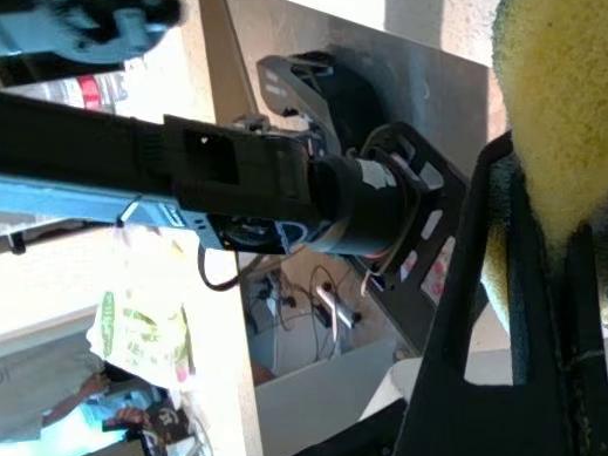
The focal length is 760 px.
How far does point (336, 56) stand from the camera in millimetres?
2652

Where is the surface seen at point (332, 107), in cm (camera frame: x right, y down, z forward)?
(9.2, -38.2, 240.4)

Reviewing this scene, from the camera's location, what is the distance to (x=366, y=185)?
65.0cm

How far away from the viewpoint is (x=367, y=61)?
2.495 metres

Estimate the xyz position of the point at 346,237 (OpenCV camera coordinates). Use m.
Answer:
(0.037, 0.007, 0.650)

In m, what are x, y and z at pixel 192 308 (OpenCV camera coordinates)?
(-0.225, 0.168, 1.693)

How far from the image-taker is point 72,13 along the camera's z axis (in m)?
0.360

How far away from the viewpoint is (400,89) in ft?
7.734

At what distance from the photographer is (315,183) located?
630 mm

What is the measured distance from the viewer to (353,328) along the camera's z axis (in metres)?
3.203

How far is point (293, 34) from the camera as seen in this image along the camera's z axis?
2.919m

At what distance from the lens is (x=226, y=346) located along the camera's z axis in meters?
1.553
